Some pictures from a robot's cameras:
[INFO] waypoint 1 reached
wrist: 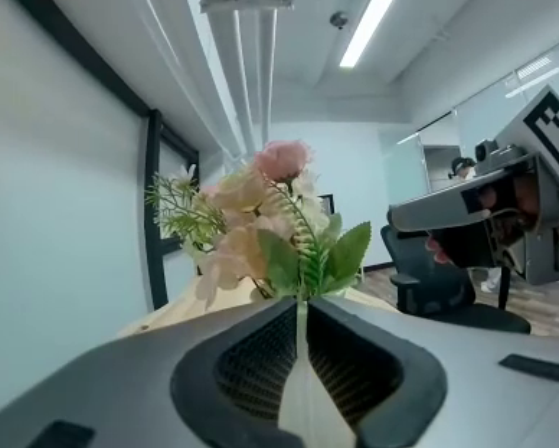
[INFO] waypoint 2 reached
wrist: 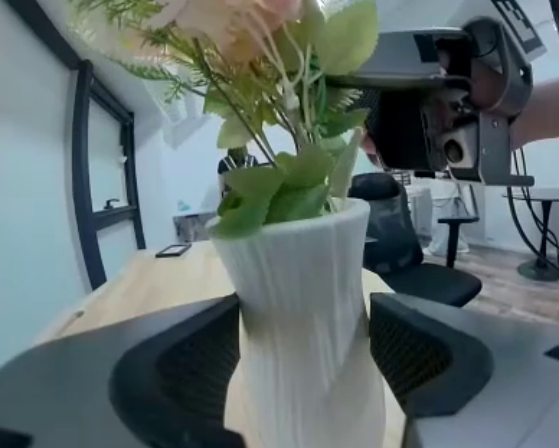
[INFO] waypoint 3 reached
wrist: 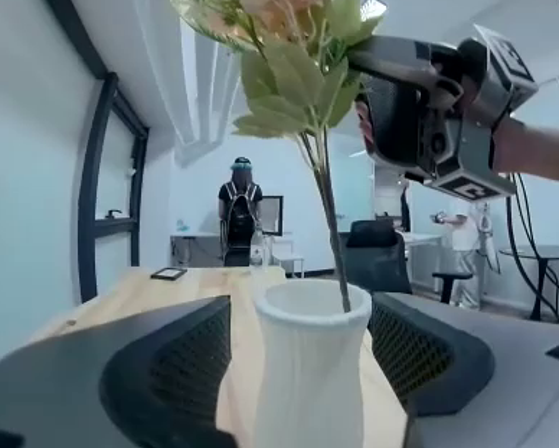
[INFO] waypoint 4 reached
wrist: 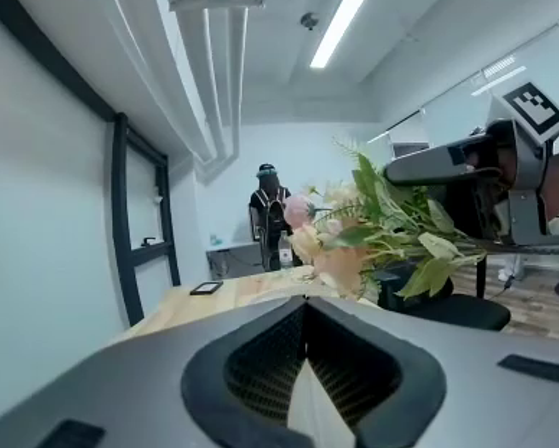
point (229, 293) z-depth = 1.0 m.
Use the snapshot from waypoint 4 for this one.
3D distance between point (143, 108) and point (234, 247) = 1.8 m.
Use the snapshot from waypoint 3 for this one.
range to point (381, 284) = 1.2 m.
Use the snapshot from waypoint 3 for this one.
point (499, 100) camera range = 0.1 m.
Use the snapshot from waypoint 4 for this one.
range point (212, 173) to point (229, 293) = 2.4 m.
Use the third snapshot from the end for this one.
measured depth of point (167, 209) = 2.0 m.
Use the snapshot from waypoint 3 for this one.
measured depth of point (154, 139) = 1.8 m.
